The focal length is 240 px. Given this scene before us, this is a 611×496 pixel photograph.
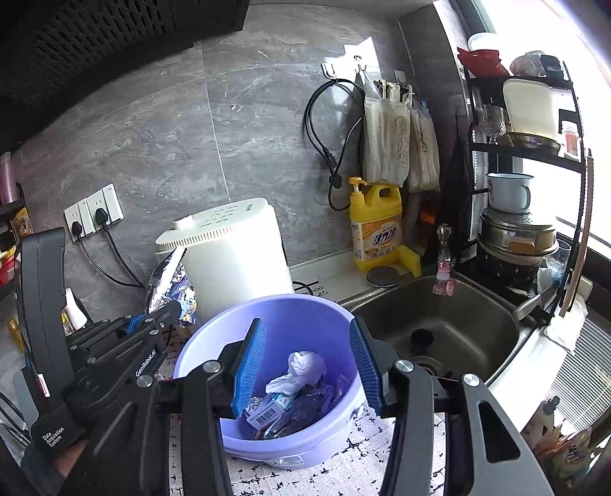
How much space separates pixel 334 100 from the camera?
0.472m

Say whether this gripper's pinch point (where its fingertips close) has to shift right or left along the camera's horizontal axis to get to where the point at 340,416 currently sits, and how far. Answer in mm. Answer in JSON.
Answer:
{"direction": "right", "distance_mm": 24}

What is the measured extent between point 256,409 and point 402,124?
621 millimetres

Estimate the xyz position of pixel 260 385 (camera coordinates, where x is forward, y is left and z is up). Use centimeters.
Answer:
(30.8, 6.6, -18.2)

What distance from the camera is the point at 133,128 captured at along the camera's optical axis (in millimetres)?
346

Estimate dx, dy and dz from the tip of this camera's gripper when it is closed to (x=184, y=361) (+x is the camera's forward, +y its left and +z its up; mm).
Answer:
(78, 128, -68)

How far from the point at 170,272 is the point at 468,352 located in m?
0.624

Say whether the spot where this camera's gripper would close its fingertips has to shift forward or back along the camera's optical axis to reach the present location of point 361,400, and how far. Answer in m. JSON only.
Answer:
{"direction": "forward", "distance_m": 0.024}

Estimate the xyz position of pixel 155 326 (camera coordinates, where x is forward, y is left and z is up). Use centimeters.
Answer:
(14.4, 11.1, -4.8)

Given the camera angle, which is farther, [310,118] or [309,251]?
[309,251]

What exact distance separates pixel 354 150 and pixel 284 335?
0.468 metres

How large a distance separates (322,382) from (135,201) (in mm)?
514

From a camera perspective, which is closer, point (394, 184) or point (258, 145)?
point (258, 145)

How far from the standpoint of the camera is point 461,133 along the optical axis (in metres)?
0.441

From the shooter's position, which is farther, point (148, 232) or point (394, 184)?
point (394, 184)

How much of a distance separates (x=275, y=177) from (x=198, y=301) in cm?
32.7

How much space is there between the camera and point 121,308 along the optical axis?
0.477 m

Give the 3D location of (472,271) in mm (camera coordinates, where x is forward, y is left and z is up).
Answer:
(482, -420, -25)

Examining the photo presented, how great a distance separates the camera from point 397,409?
0.064 m

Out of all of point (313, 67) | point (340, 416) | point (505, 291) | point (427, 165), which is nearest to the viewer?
point (340, 416)

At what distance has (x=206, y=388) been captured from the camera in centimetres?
6.6

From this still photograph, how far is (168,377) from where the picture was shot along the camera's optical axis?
37.3 cm

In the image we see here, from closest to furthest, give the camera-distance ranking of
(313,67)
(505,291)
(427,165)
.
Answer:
(505,291) → (313,67) → (427,165)

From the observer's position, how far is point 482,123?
35.3 cm

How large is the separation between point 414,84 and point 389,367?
0.769m

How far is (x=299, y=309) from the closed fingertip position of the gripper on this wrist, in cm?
15.4

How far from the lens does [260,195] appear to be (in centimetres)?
51.2
